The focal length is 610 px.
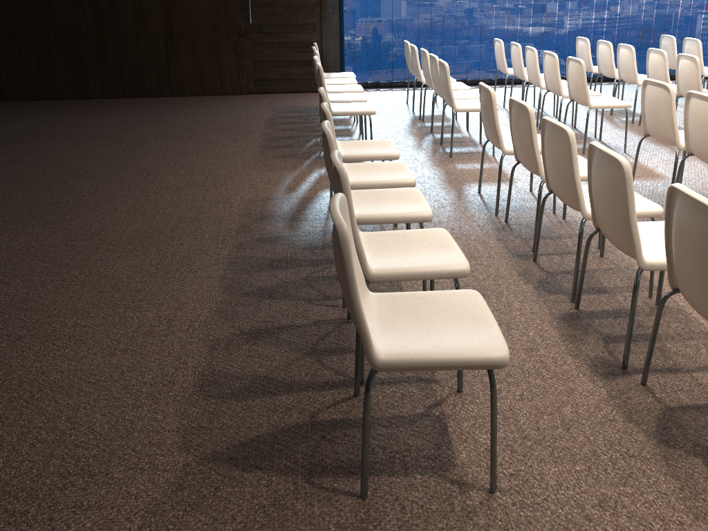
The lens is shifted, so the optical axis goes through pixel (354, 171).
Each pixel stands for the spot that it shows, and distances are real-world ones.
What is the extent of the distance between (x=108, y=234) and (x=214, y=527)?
104 inches

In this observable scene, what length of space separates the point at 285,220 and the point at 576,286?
2025 millimetres

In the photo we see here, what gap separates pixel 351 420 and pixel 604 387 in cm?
103

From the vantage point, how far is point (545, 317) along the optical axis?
116 inches

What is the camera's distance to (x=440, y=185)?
16.3 feet

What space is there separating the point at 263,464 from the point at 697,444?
151 cm

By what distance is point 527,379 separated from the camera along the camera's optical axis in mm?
2481

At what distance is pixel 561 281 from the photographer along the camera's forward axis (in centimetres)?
330

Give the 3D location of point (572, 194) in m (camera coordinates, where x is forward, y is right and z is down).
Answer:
(3.03, 1.09, 0.11)

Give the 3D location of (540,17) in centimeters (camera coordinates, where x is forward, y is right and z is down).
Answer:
(978, 301, -249)

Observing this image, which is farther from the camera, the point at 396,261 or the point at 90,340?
the point at 90,340

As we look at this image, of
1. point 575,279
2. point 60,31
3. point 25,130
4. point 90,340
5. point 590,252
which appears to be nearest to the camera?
point 90,340

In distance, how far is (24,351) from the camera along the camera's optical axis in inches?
108

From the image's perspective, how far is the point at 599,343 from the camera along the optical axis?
2.72 meters

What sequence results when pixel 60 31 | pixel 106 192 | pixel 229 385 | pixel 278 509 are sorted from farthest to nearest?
pixel 60 31 > pixel 106 192 > pixel 229 385 > pixel 278 509

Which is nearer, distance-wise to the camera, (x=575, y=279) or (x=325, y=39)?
(x=575, y=279)

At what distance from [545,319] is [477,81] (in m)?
7.49

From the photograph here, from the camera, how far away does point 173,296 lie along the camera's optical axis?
10.6 feet

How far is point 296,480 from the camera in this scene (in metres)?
1.99

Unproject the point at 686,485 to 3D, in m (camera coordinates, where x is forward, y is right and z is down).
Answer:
(1.94, 1.07, 1.00)

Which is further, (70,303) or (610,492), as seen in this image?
(70,303)

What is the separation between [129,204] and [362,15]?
19.4ft

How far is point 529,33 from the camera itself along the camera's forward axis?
9.85 metres
